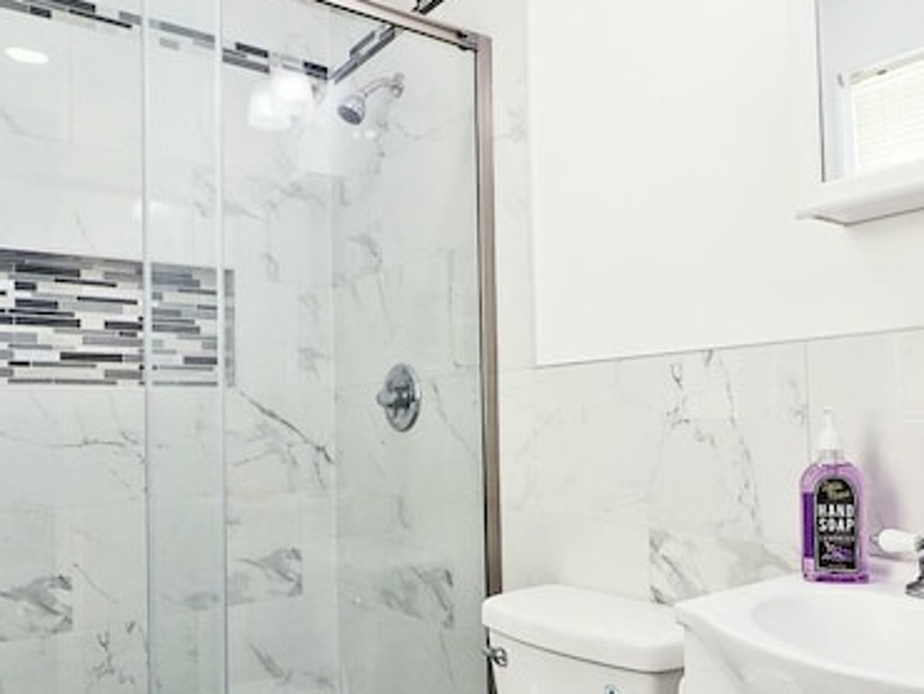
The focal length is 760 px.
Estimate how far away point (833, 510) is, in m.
1.01
